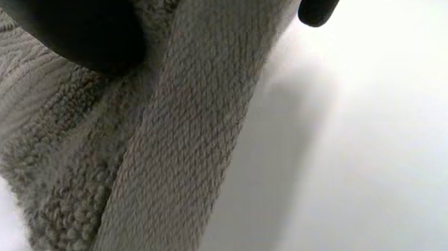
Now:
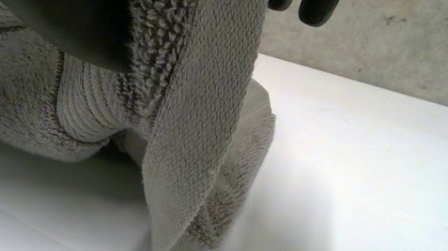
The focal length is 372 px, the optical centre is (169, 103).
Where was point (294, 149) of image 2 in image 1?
[414, 19]
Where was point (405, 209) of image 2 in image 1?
out of view
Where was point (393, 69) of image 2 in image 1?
out of view
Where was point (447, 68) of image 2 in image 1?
out of view
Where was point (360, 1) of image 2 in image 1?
out of view
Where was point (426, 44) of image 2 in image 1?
out of view
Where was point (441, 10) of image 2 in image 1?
out of view
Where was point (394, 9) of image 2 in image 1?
out of view
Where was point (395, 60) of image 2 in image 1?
out of view
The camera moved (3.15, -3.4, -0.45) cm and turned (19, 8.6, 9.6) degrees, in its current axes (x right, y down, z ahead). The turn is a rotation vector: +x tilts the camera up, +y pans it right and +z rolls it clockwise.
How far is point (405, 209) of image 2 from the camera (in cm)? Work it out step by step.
Same point in image 1: out of view, so can't triangulate
Estimated depth ≈ 27.6 cm
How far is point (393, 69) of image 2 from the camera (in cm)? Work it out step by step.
Same point in image 1: out of view, so can't triangulate
Estimated depth ≈ 58.7 cm
